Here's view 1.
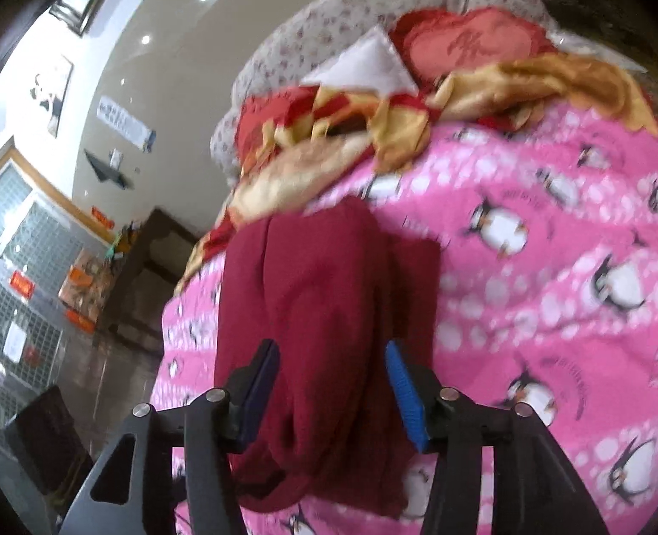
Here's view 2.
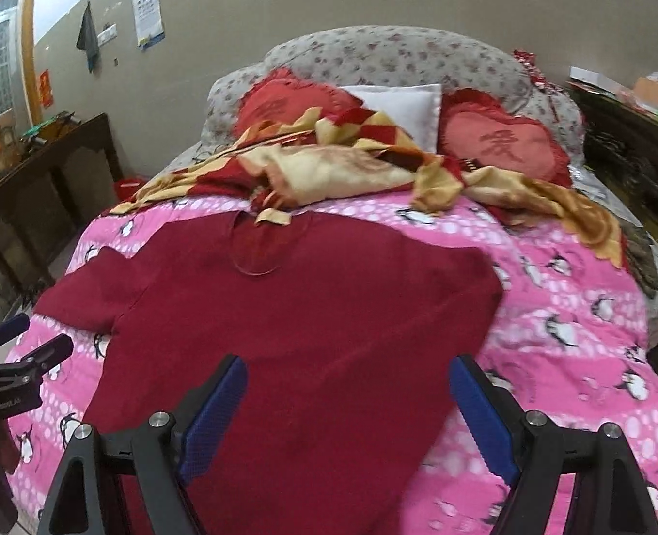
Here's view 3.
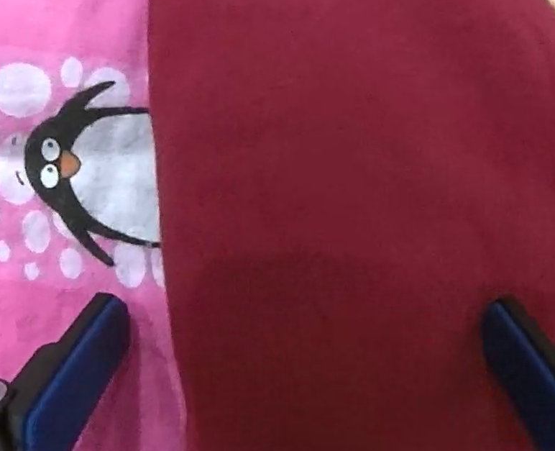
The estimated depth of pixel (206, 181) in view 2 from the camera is 463 mm.
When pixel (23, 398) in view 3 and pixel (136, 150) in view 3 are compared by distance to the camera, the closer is pixel (23, 398) in view 3.
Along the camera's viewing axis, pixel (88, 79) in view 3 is 115 mm out.
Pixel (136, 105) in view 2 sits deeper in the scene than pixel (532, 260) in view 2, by 830 mm.
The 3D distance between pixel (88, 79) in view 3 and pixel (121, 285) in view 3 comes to 61 mm.
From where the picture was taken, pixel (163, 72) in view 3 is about 113 mm away.
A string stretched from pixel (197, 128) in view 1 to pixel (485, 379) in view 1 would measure 1521 mm.
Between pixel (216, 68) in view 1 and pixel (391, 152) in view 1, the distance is 1173 mm.
